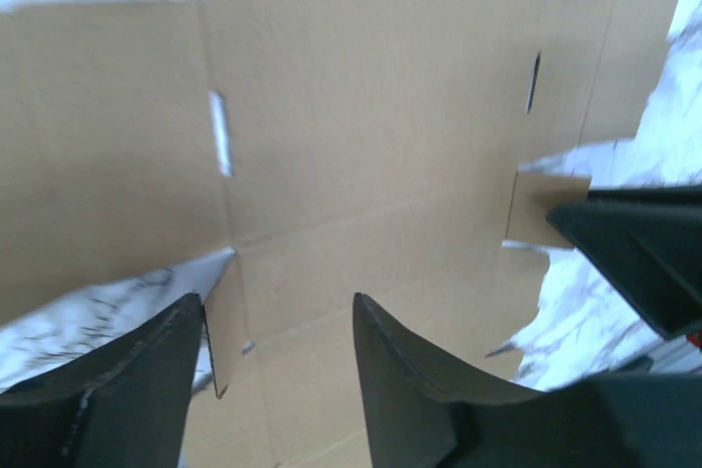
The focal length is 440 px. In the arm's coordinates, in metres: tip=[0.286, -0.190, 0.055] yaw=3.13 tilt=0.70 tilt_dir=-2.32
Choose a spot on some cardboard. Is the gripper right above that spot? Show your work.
Cardboard: pixel (48, 189)
Going straight down, the gripper lands at: (230, 261)
Error right in the picture ≈ -0.060 m
Error up in the picture ≈ 0.038 m
Picture right, in the arm's axes = (cos(yaw), sin(yaw)) = (cos(3.13), sin(3.13)) = (-1.000, 0.012)
Picture up, in the arm's axes = (-sin(yaw), cos(yaw)) = (-0.012, -1.000)
Move = error right × picture right + error up × picture up = -0.060 × (-1.000, 0.012) + 0.038 × (-0.012, -1.000) = (0.060, -0.039) m
Goal = tip + move = (0.286, -0.190) + (0.060, -0.039) = (0.346, -0.229) m
Distance to move = √(0.060² + (-0.039)²) = 0.072 m
Lined up (within 0.02 m)? 0.072 ≥ 0.02, so no
